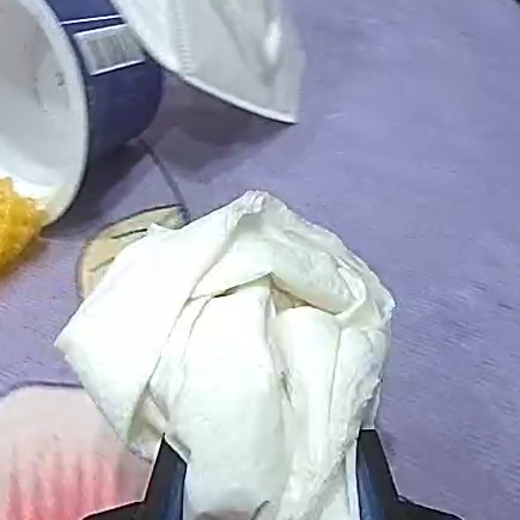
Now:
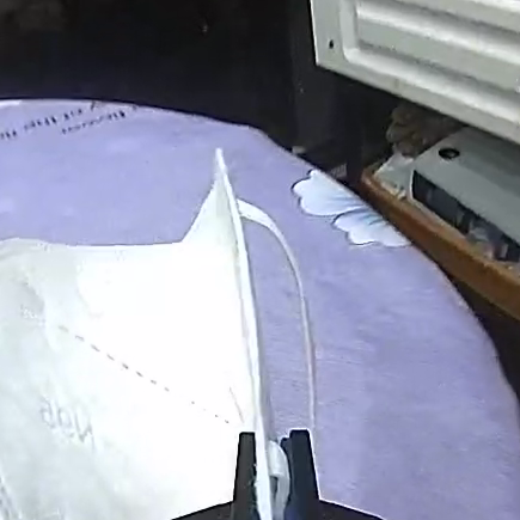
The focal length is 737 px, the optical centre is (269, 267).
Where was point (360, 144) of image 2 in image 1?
hidden
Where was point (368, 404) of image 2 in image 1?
[470, 69]
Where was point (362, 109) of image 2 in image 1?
out of view
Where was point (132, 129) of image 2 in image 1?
out of view
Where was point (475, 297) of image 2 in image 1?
out of view
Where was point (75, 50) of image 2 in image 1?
out of view
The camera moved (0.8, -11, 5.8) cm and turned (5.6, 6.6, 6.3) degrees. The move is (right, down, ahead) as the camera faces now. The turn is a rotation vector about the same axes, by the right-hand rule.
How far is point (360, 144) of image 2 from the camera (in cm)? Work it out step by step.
Match in image 1: hidden, so can't triangulate
Depth by eye ≈ 103.7 cm
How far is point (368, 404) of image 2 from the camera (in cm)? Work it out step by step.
Match in image 1: (470, 69)
Lens distortion: too large to triangulate
Depth by eye ≈ 25.6 cm
